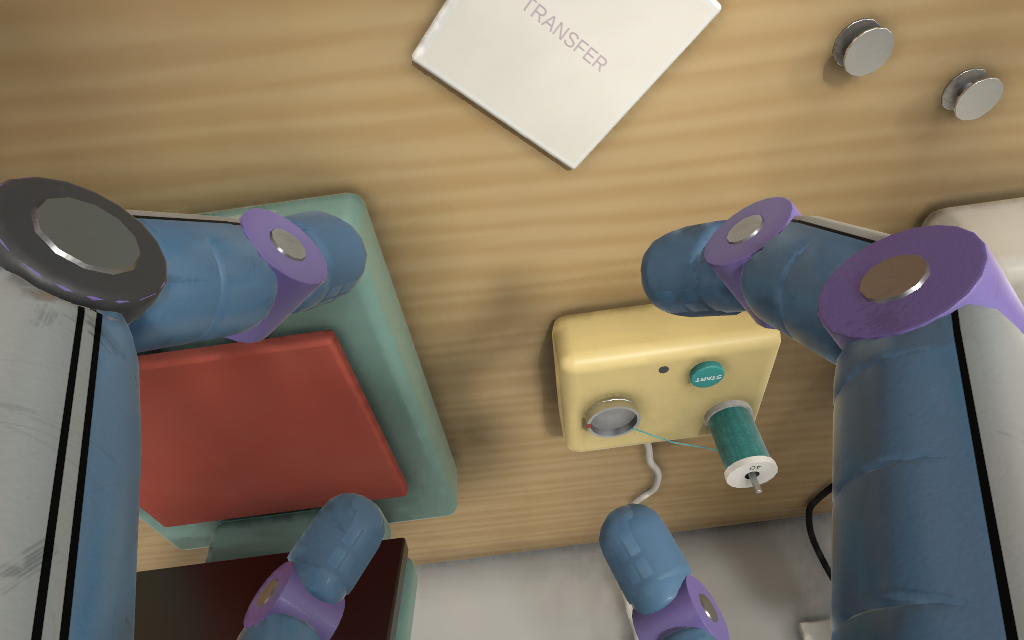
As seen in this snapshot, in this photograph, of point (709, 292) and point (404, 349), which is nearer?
point (709, 292)

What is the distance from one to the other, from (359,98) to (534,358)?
200 millimetres

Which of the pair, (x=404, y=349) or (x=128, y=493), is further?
(x=404, y=349)

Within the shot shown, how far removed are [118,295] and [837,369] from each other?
0.10 metres

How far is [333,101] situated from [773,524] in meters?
0.58

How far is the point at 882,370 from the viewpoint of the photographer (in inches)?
2.80

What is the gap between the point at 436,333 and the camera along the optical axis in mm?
370

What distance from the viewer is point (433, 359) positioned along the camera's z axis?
1.270ft

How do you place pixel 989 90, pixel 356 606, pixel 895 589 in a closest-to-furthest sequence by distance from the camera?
pixel 895 589 → pixel 989 90 → pixel 356 606

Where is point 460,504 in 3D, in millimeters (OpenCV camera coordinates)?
(-46, 165, 530)

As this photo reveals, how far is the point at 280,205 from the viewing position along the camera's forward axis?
28.4 centimetres

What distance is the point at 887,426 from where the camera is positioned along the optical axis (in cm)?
6.6

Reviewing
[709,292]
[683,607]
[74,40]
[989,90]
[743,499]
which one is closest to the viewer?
[709,292]

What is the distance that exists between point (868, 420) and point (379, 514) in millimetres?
150

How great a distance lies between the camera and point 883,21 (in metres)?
0.25

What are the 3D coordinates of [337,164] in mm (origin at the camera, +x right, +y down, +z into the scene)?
(-83, -74, 281)

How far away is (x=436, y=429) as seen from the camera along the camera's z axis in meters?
0.40

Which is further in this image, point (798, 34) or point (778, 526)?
point (778, 526)

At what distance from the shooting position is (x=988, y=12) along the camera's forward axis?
0.26 meters

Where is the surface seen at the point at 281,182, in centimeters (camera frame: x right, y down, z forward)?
(-11.1, -6.6, 28.6)

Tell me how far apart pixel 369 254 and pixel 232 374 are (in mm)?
95

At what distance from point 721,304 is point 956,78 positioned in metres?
0.24

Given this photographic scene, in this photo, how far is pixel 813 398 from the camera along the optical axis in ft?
1.50
